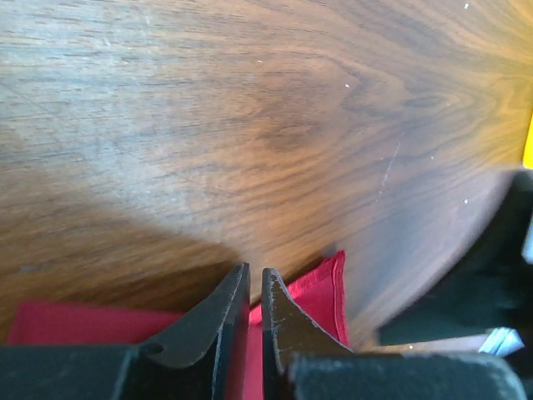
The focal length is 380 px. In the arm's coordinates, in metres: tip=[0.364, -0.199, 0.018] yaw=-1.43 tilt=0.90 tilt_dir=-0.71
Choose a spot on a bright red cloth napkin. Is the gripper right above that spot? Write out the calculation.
Bright red cloth napkin: pixel (41, 322)
Spot straight below the gripper: (249, 272)
Gap right in the image ≈ -0.073 m
Gap up in the image ≈ 0.008 m (as if seen from straight overhead; perspective puts the point's pixel below the landing spot)
Image right, in the arm's axes = (cos(yaw), sin(yaw)) = (cos(-1.43), sin(-1.43)) = (0.140, -0.990)
Image up, in the arm's axes = (-sin(yaw), cos(yaw)) = (0.990, 0.140)
Move = gap right × image right + gap up × image up = -0.073 × (0.140, -0.990) + 0.008 × (0.990, 0.140) = (-0.002, 0.073) m
New position = tip + move = (0.364, -0.199) + (-0.002, 0.073) = (0.362, -0.126) m
Distance to move = √((-0.002)² + 0.073²) = 0.073 m
Lined up (within 0.02 m)? 0.073 ≥ 0.02, so no
